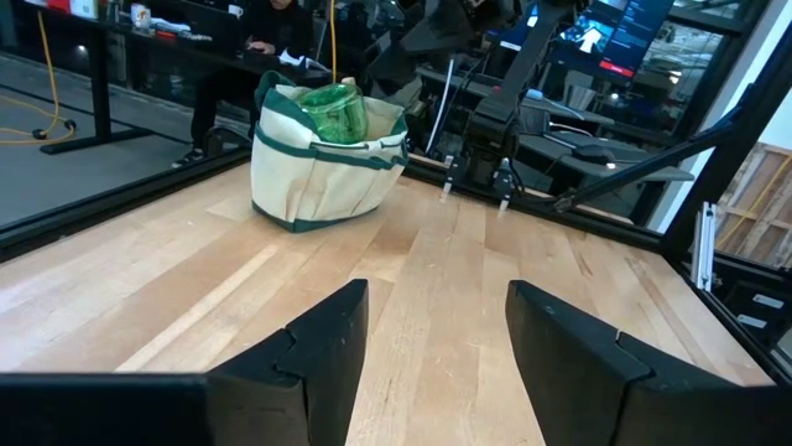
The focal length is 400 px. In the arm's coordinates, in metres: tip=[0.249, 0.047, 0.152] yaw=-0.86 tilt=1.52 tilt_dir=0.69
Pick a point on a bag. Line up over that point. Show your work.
Bag: pixel (323, 181)
Spot straight below the gripper: below the picture
Error right in the picture ≈ -0.074 m
Error up in the picture ≈ 0.338 m
Picture right, in the arm's axes = (cos(yaw), sin(yaw)) = (cos(-0.86), sin(-0.86)) = (0.652, -0.758)
Picture up, in the arm's axes = (-sin(yaw), cos(yaw)) = (0.758, 0.652)
Move = error right * picture right + error up * picture up = -0.074 * (0.652, -0.758) + 0.338 * (0.758, 0.652) = (0.208, 0.276) m
Goal = tip + move = (0.249, 0.047) + (0.208, 0.276) = (0.457, 0.323) m
Distance to move = sqrt(0.208^2 + 0.276^2) = 0.346 m
Already lined up (within 0.02 m)? 0.346 >= 0.02, so no
